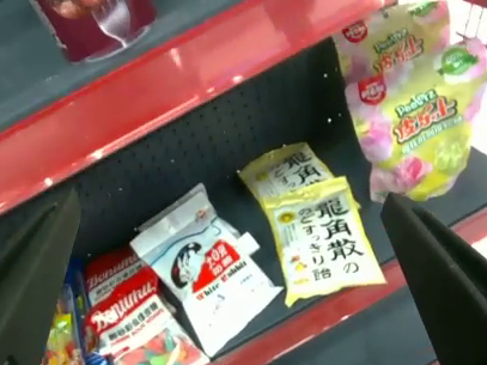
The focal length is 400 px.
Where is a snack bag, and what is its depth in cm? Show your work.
Pixel: (413, 105)
Opposite edges: (359, 142), (477, 112)
Span in the image = √((477 − 359)² + (142 − 112)²) = 122 px
Physical span ≈ 15.3 cm
Depth = focal length × physical span / span in the image = 400 × 15.3 / 122 = 50.2 cm
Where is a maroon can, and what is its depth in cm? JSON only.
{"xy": [97, 25], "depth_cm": 22.4}
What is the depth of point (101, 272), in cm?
67.1
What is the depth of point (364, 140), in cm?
52.0
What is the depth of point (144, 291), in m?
0.576
